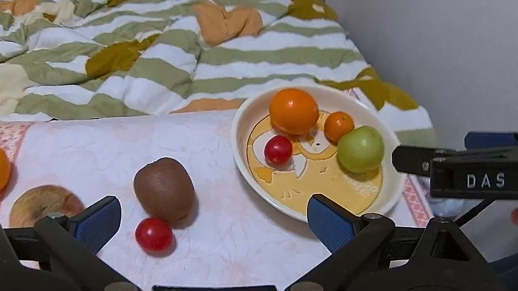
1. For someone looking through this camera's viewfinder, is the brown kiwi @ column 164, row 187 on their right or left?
left
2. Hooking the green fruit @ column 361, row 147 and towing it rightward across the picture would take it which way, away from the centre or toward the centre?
away from the centre
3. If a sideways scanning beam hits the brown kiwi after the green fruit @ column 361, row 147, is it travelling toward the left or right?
left
